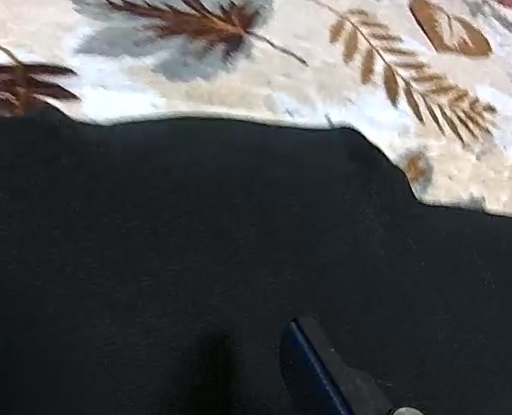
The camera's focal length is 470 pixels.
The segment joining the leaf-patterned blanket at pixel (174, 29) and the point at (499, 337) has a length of 25 centimeters.
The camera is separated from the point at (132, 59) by 24 centimeters.
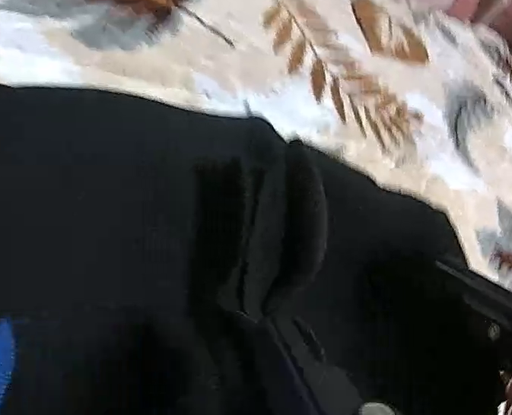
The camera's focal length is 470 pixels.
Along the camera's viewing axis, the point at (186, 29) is 27 centimeters out.
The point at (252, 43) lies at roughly 30 centimeters from the camera.
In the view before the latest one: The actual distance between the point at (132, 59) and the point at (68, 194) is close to 13 centimeters.
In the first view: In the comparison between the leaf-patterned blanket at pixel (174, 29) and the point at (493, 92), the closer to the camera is the leaf-patterned blanket at pixel (174, 29).
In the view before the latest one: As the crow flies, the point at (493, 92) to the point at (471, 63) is 5 centimeters.
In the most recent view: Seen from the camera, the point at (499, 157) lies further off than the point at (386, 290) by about 26 centimeters.
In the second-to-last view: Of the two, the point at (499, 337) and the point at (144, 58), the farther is the point at (144, 58).
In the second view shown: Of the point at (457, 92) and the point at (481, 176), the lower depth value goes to the point at (481, 176).
